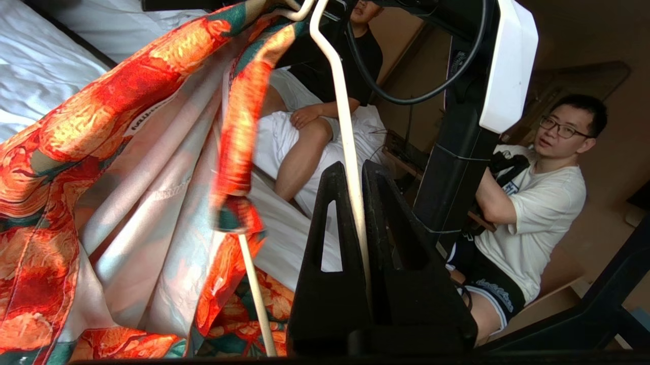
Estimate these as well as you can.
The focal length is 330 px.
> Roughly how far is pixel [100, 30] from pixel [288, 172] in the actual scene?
Measured point to point, pixel [100, 30] and pixel [288, 172] are 51.0 inches apart.
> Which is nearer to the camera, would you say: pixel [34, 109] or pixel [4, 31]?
Pixel [34, 109] and pixel [4, 31] differ in depth, and the closer of them is pixel [34, 109].
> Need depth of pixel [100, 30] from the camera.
The estimated depth of pixel [100, 30] from the camera is 66.2 inches.
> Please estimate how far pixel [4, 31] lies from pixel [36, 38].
The real-world distance between pixel [4, 31] and pixel [36, 38] is approximately 2.3 inches.
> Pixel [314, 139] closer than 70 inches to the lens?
Yes.
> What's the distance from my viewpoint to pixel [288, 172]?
The depth of pixel [288, 172] is 55.7 inches.
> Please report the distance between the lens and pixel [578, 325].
Looking through the camera, pixel [578, 325] is about 7.7 inches away.
